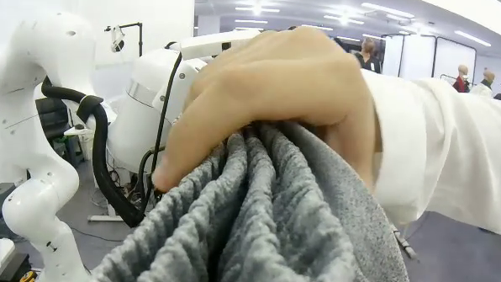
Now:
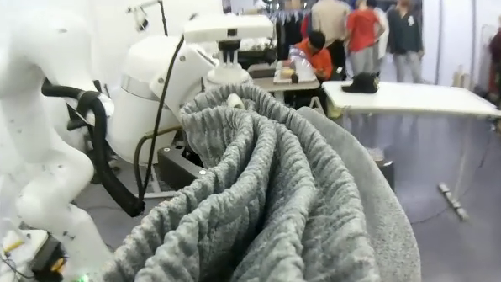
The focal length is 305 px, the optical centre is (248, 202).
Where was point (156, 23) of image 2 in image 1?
[132, 46]
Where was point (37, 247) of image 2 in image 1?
[4, 257]
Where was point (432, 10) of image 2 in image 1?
[393, 57]
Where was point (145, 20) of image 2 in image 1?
[121, 41]
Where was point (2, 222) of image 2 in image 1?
out of view
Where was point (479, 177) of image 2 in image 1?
[427, 218]
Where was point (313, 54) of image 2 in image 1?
hidden
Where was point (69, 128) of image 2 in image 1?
hidden
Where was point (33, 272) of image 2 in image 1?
out of view
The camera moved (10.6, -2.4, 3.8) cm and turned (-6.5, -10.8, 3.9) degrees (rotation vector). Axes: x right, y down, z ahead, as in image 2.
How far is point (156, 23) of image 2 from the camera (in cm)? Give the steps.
Match in image 1: (132, 46)
Lens distortion: too large to triangulate
Estimated depth ≈ 218.7 cm
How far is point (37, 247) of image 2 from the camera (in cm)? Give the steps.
Match in image 1: (4, 257)
Lens distortion: too large to triangulate
Estimated depth ≈ 91.8 cm
